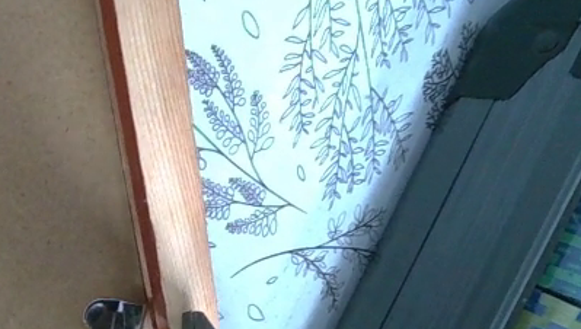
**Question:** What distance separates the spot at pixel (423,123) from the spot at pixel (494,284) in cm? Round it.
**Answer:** 6 centimeters.

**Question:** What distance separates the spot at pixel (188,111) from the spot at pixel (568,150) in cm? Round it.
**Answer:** 10 centimeters.

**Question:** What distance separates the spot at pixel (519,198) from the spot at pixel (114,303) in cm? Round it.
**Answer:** 12 centimeters.

